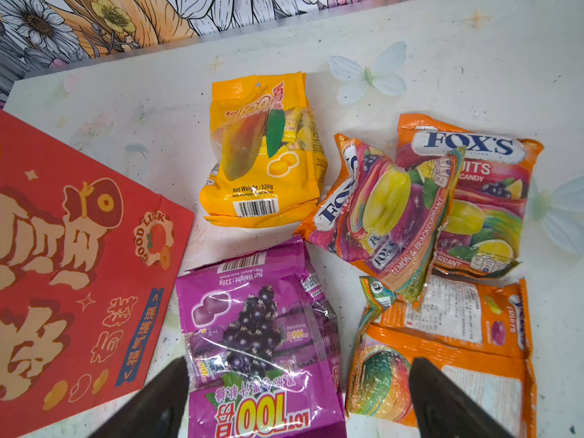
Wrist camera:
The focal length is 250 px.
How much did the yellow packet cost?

I can't tell its price from the photo.

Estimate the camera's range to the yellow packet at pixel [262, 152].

26.7 cm

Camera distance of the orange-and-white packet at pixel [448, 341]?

19.3 cm

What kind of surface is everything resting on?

It's a pale, whitish surface with a soft floral pattern.

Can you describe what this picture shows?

Several colorful packets with fruit pictures, in purple, yellow and orange, lie on a pale floral surface beside a large red item with gold lettering, with dark gripper tips at the bottom edge.

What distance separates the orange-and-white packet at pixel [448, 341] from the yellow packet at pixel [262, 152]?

23.9 cm

